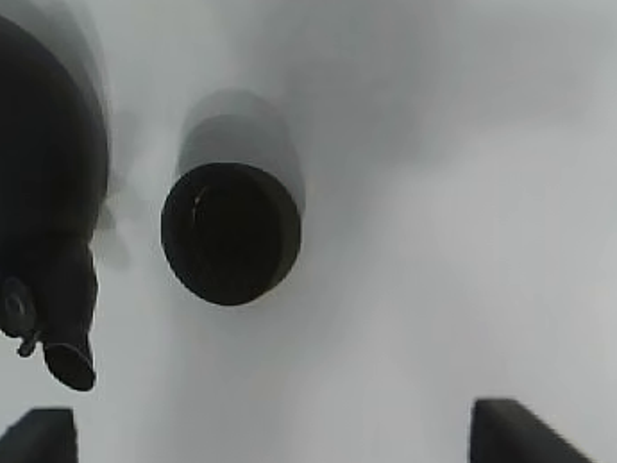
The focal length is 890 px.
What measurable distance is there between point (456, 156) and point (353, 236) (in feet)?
0.15

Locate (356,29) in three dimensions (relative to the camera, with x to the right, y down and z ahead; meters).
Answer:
(0.017, -0.070, 0.312)

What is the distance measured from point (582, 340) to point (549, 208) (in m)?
0.04

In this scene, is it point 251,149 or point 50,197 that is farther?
point 251,149

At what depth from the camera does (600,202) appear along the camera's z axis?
28.9 cm

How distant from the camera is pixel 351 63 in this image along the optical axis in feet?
1.03

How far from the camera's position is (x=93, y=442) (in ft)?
1.27

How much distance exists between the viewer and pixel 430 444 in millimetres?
323

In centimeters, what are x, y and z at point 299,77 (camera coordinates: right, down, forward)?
(-0.3, -5.6, 32.3)

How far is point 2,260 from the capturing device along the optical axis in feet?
0.92

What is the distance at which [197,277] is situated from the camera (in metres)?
0.32

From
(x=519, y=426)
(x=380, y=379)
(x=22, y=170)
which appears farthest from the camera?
(x=380, y=379)

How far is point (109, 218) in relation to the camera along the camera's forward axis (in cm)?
36.6

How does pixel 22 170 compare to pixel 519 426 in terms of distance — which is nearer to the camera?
pixel 519 426

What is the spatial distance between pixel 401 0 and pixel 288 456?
175 millimetres

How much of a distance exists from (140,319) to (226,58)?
0.373ft

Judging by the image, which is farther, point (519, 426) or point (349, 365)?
point (349, 365)

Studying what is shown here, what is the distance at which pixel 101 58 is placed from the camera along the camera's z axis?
35.6 centimetres

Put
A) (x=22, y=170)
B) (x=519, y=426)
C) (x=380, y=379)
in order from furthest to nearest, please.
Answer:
(x=380, y=379)
(x=22, y=170)
(x=519, y=426)

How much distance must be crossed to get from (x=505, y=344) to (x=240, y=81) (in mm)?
134

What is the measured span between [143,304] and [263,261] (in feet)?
0.24

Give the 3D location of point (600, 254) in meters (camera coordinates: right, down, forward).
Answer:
(0.092, 0.007, 0.291)

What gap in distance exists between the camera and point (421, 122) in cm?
30.8
